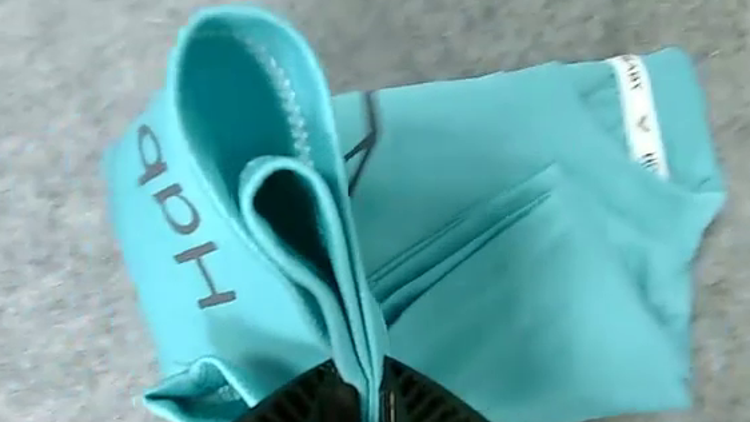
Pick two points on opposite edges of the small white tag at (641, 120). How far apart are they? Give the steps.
Physical size ≈ 4.2 cm
Opposite edges: (624, 54), (654, 171)
Apparent size = sqrt((654 - 624)^2 + (171 - 54)^2) = 121 px
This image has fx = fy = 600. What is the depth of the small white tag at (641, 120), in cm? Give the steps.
Depth = focal length * physical size / apparent size = 600 * 4.2 / 121 = 20.8 cm
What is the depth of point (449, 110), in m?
0.21
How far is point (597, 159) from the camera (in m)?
0.21
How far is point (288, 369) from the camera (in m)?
0.15
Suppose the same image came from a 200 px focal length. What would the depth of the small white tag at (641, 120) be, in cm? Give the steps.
Depth = focal length * physical size / apparent size = 200 * 4.2 / 121 = 6.9 cm
